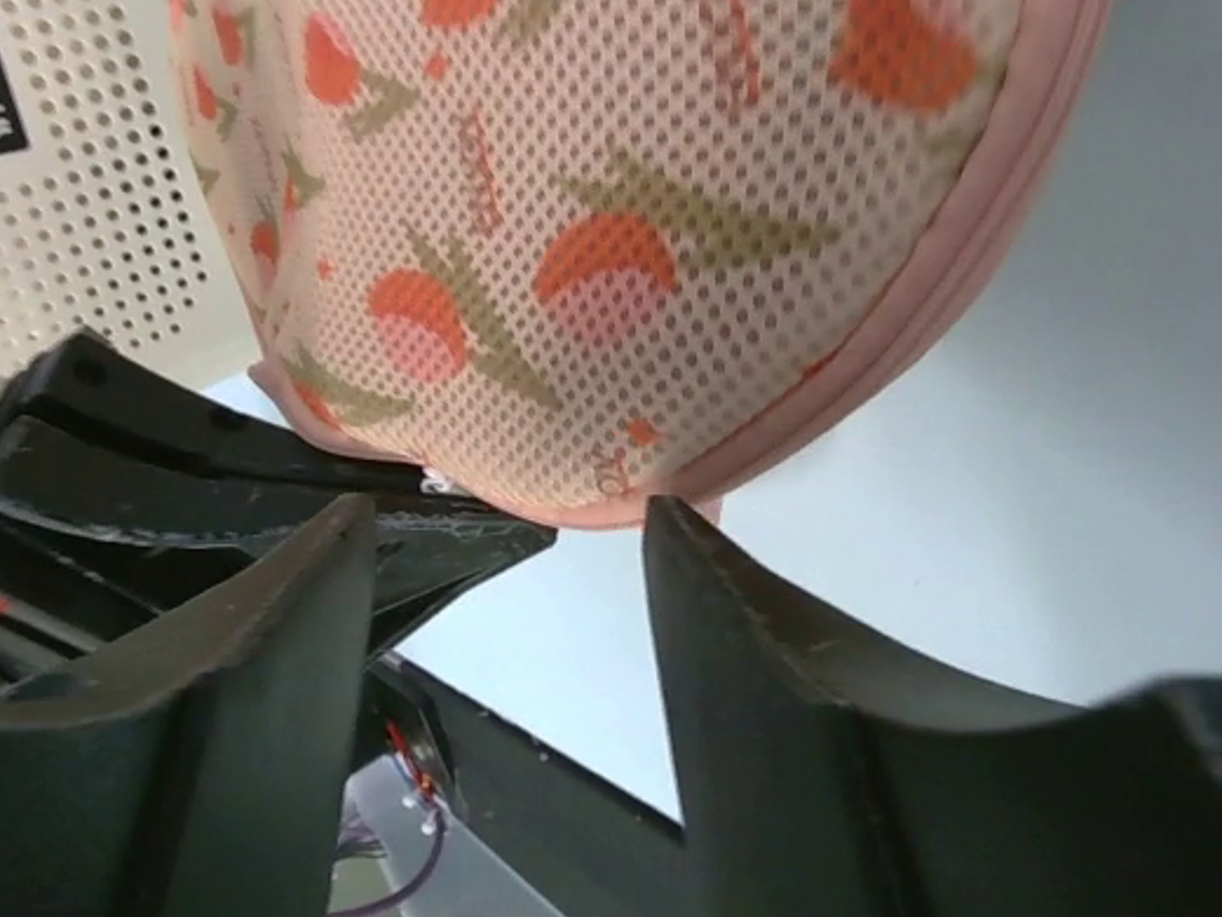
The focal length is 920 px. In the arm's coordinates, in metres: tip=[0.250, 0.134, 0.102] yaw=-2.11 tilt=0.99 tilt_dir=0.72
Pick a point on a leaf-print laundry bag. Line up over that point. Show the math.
Leaf-print laundry bag: at (608, 151)
Going straight down, the gripper lands at: (615, 458)
Offset right in the picture: about -0.015 m
Offset up in the picture: about 0.050 m
Picture right, in the arm's axes = (cos(yaw), sin(yaw)) = (cos(-2.11), sin(-2.11)) = (-0.513, -0.858)
Picture up, in the arm's axes = (-sin(yaw), cos(yaw)) = (0.858, -0.513)
Move = offset right * picture right + offset up * picture up = -0.015 * (-0.513, -0.858) + 0.050 * (0.858, -0.513) = (0.051, -0.013) m
Goal = tip + move = (0.250, 0.134) + (0.051, -0.013) = (0.301, 0.121) m
Distance to move = sqrt(0.051^2 + (-0.013)^2) = 0.053 m
Lined up before the move (within 0.02 m)? 0.053 >= 0.02, so no
